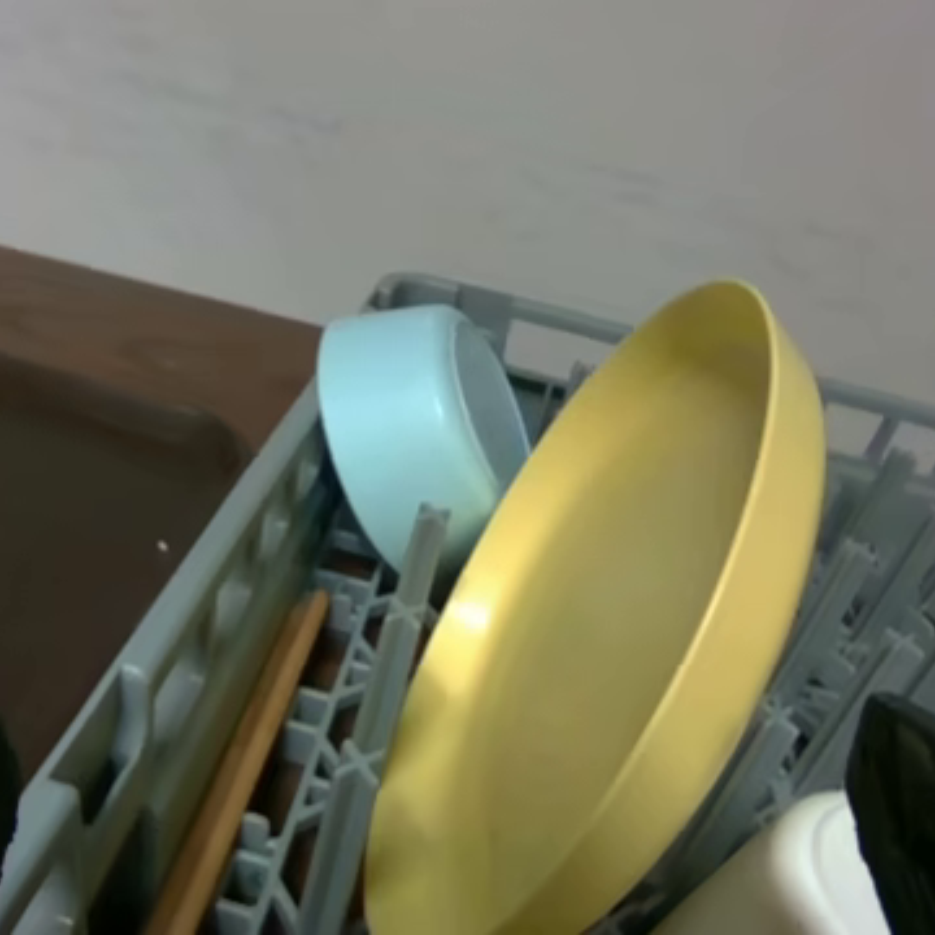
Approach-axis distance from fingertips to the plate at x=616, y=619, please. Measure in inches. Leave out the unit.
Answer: 5.4
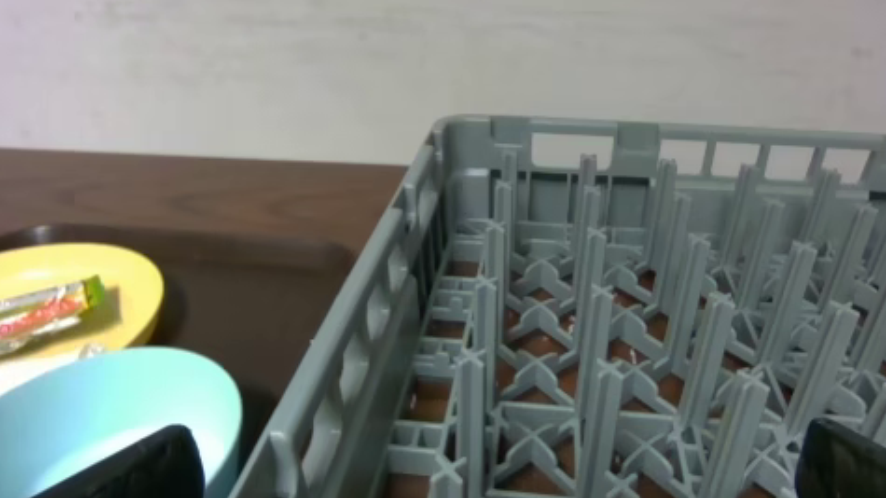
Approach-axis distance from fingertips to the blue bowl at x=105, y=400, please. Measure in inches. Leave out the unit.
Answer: 6.4
